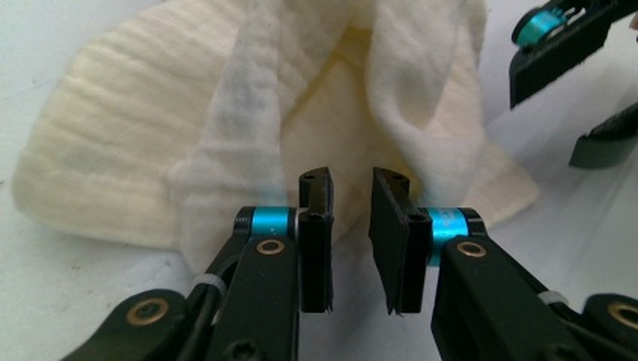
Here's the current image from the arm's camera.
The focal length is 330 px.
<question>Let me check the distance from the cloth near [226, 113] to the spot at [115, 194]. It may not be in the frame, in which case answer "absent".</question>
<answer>3.6 cm.</answer>
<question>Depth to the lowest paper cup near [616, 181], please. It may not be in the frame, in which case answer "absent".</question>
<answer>absent</answer>
